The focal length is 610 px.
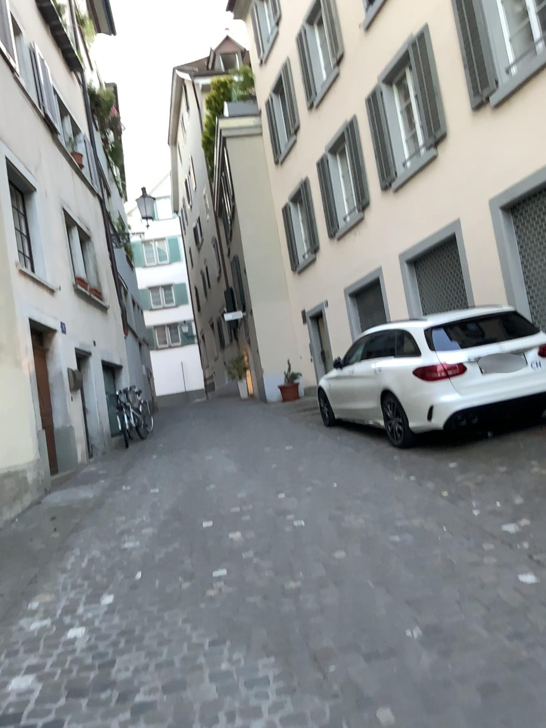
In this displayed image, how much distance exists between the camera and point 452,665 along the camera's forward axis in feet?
7.59

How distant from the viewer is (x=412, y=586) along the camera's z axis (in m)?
3.08

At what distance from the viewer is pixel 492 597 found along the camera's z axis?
9.27 feet

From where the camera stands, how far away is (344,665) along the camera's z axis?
7.93ft

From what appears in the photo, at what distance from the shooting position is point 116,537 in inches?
183

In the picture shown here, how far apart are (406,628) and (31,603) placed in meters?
2.18

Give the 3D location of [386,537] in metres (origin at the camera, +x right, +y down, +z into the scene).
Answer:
(0.73, 1.15, 3.85)

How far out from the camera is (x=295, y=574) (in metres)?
3.44

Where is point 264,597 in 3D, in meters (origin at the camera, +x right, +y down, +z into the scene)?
(-0.04, 1.26, 3.18)

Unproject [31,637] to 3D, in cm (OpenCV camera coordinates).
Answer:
(-121, 141, 306)

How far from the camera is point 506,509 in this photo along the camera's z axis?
402 cm

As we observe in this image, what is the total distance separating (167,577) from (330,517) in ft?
4.27

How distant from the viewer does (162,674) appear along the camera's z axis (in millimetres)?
2523

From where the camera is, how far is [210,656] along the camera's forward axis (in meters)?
2.62
